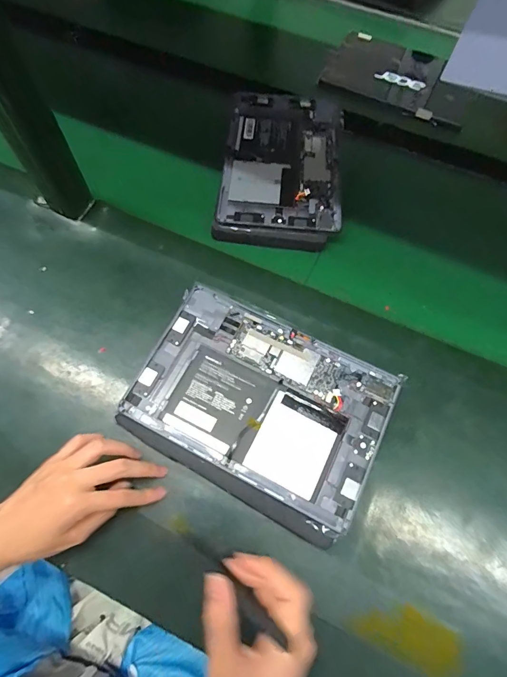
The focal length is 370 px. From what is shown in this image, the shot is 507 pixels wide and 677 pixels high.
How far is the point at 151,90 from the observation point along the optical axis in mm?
772

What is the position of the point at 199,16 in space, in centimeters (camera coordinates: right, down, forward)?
(-11.4, -67.0, 76.7)

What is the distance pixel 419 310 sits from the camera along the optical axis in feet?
1.574

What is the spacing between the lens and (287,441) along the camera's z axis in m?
0.372

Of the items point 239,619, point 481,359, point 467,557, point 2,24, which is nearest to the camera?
point 239,619

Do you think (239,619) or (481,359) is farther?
(481,359)

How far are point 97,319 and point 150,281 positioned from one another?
80mm

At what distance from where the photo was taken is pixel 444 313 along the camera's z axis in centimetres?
47.8

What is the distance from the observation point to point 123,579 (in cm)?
35.6

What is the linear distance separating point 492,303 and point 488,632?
35.7 centimetres

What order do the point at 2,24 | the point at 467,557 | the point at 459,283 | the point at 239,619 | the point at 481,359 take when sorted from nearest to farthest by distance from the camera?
the point at 239,619, the point at 467,557, the point at 481,359, the point at 459,283, the point at 2,24

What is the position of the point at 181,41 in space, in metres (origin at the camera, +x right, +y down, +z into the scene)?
(-0.151, -0.628, 0.777)

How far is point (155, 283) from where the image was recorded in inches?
18.35

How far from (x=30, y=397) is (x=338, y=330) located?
0.366 m

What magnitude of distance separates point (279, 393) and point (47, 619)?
13.90 inches

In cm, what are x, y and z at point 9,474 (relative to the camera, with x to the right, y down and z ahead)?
(-25.9, 14.4, 39.0)

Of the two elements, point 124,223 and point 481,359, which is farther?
point 124,223

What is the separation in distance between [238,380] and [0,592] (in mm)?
393

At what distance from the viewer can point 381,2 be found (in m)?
0.808

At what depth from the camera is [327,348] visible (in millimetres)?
407

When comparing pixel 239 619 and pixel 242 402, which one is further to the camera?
pixel 242 402

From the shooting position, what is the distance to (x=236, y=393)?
388mm

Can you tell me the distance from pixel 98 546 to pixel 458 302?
0.505 metres
